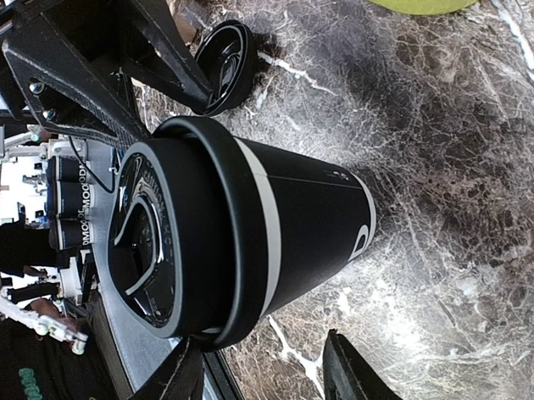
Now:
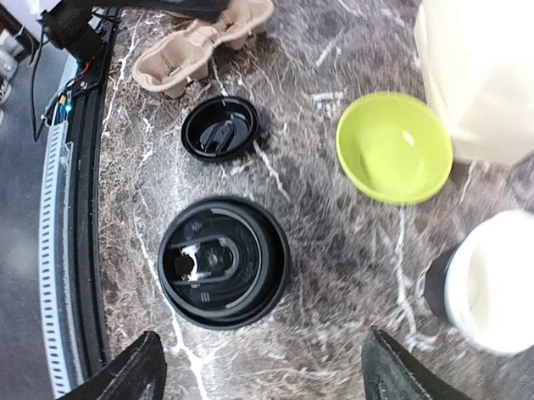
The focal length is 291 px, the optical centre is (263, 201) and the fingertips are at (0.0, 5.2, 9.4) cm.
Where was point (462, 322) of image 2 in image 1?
out of view
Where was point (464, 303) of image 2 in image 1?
out of view
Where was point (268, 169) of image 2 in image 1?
[291, 73]
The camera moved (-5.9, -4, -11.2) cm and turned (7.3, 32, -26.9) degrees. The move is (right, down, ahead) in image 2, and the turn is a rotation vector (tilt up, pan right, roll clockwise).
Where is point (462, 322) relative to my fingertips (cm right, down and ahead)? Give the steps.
Same point in image 1: out of view, so can't triangulate
Estimated depth ≈ 13.5 cm
Right of the camera ≈ 11.9 cm
Down from the camera ≈ 7.2 cm
Offset = (right, down, depth) − fingertips = (11.9, 7.2, 13.5) − (0.0, 5.2, 9.4) = (11.9, 2.0, 4.1) cm
Is that point where the fingertips would close? no
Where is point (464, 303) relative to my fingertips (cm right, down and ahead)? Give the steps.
Same point in image 1: out of view, so can't triangulate
Estimated depth ≈ 13.1 cm
Right of the camera ≈ 11.5 cm
Down from the camera ≈ 5.8 cm
Offset = (right, down, depth) − fingertips = (11.5, 5.8, 13.1) − (0.0, 5.2, 9.4) = (11.5, 0.6, 3.7) cm
Is that point where the fingertips would close? no
